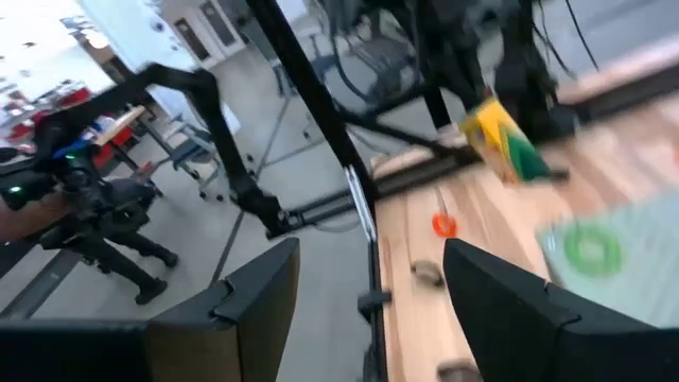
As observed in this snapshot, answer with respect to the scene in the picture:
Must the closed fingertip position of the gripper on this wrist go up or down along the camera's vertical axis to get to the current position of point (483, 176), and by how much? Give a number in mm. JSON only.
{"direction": "up", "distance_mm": 49}

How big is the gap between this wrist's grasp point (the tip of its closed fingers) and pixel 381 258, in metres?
0.55

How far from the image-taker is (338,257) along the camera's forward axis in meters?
2.02

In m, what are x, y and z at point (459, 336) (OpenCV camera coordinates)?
(0.165, 0.197, 0.470)

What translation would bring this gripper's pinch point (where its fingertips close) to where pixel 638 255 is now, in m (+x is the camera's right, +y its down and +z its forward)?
(0.260, 0.038, 0.200)

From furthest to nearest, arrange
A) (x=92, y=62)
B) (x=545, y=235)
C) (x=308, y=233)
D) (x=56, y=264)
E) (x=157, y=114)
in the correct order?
(x=92, y=62) → (x=157, y=114) → (x=56, y=264) → (x=308, y=233) → (x=545, y=235)

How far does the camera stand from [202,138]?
129.25 inches

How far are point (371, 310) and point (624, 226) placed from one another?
36.2 centimetres

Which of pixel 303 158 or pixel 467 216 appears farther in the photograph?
pixel 303 158

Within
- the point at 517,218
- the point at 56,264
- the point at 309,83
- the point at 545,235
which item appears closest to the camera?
the point at 545,235

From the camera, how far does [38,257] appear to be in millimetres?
2998

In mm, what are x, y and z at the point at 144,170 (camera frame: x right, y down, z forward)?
(-2246, -255, 3979)

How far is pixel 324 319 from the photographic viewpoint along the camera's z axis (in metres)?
1.72

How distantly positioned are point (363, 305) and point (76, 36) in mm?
5412

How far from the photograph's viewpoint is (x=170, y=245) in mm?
3168

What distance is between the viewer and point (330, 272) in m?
1.96

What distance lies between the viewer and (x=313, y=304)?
6.010 ft

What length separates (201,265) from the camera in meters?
2.67

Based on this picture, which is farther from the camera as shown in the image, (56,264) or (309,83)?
(56,264)

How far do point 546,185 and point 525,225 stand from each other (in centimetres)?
9.7

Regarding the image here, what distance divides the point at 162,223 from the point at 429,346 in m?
3.73

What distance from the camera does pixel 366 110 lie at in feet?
3.46

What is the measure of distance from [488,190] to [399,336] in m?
0.32

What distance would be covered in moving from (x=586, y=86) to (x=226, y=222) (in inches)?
109.50

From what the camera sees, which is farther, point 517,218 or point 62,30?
point 62,30

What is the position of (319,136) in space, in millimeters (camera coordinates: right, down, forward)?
(-187, -543, 3363)

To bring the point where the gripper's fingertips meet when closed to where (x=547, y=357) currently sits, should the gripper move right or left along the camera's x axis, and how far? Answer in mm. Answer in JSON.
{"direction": "right", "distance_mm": 27}
